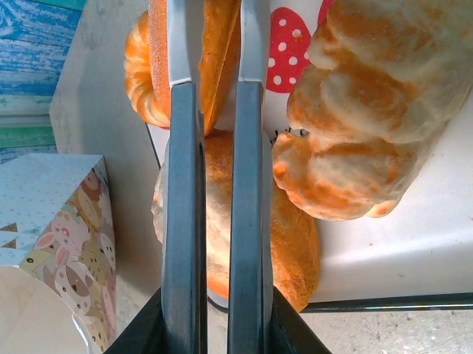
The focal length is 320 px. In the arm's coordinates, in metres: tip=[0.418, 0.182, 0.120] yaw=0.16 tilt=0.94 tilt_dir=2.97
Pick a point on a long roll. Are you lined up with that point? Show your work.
Long roll: pixel (286, 244)
Going straight down, the gripper lands at: (387, 229)
Gap right in the picture ≈ -0.035 m
Gap up in the picture ≈ -0.010 m
Picture right, in the arm's axes = (cos(yaw), sin(yaw)) = (cos(0.16), sin(0.16)) = (0.987, 0.159)
Picture up, in the arm's axes = (-sin(yaw), cos(yaw)) = (-0.159, 0.987)
Move = gap right · picture right + gap up · picture up = -0.035 · (0.987, 0.159) + (-0.010) · (-0.159, 0.987) = (-0.033, -0.015) m
New position = tip + move = (0.418, 0.182) + (-0.033, -0.015) = (0.385, 0.167) m
Distance to move = √((-0.033)² + (-0.015)²) = 0.036 m
Lined up (within 0.02 m)? 0.036 ≥ 0.02, so no
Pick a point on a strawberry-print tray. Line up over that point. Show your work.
Strawberry-print tray: pixel (408, 244)
Going straight down, the gripper lands at: (387, 229)
Gap right in the picture ≈ 0.010 m
Gap up in the picture ≈ -0.005 m
Picture right, in the arm's axes = (cos(yaw), sin(yaw)) = (cos(0.16), sin(0.16)) = (0.987, 0.159)
Picture up, in the arm's axes = (-sin(yaw), cos(yaw)) = (-0.159, 0.987)
Move = gap right · picture right + gap up · picture up = 0.010 · (0.987, 0.159) + (-0.005) · (-0.159, 0.987) = (0.011, -0.003) m
New position = tip + move = (0.418, 0.182) + (0.011, -0.003) = (0.429, 0.179) m
Distance to move = √(0.011² + (-0.003)²) = 0.011 m
Lined up to begin with (within 0.02 m)? 0.011 < 0.02, so yes
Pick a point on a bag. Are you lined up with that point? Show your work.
Bag: pixel (41, 220)
Going straight down, the gripper lands at: (387, 229)
Gap right in the picture ≈ -0.258 m
Gap up in the picture ≈ -0.034 m (measured parallel to the ground, though from here the point appears above the landing spot)
Picture right, in the arm's axes = (cos(yaw), sin(yaw)) = (cos(0.16), sin(0.16)) = (0.987, 0.159)
Picture up, in the arm's axes = (-sin(yaw), cos(yaw)) = (-0.159, 0.987)
Move = gap right · picture right + gap up · picture up = -0.258 · (0.987, 0.159) + (-0.034) · (-0.159, 0.987) = (-0.249, -0.075) m
New position = tip + move = (0.418, 0.182) + (-0.249, -0.075) = (0.169, 0.107) m
Distance to move = √((-0.249)² + (-0.075)²) = 0.260 m
Lined up (within 0.02 m)? 0.260 ≥ 0.02, so no
